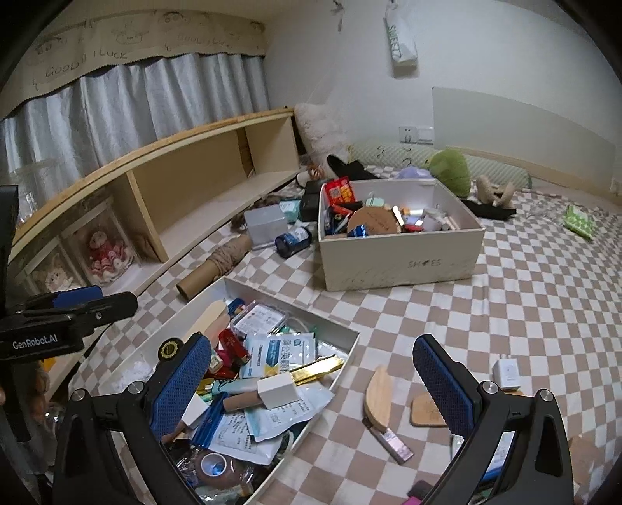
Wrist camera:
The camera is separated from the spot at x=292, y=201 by 27.7 inches.
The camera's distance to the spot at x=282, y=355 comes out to 11.4 inches.
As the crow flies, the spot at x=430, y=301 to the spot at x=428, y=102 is 38.8 inches.
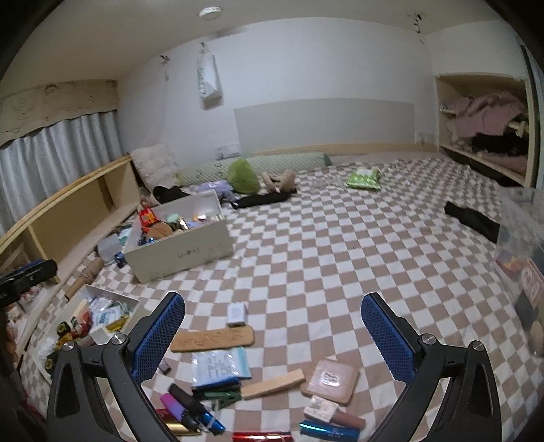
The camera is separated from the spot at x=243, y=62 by 35.8 inches.
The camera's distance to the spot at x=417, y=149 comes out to 43.9 inches.
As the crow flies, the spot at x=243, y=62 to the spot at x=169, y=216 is 38.7 inches.
